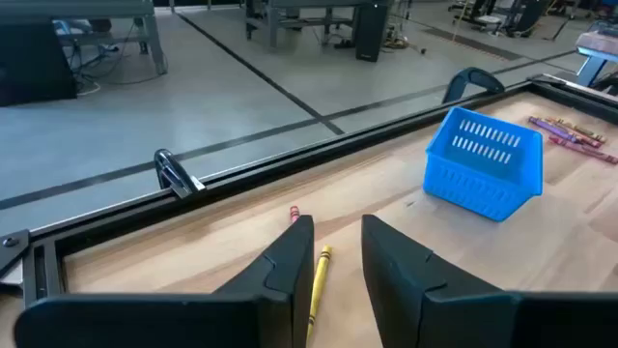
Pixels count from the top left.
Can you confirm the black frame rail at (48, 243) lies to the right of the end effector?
No
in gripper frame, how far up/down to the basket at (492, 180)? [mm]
It's 53 millimeters down in the gripper's frame.
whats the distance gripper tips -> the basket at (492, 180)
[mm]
262 millimeters in a straight line.
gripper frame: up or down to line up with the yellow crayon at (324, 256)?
Shift down.
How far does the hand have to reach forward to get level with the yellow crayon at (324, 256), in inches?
5.5 inches or so.
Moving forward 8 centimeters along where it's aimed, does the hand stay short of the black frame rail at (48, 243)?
Yes
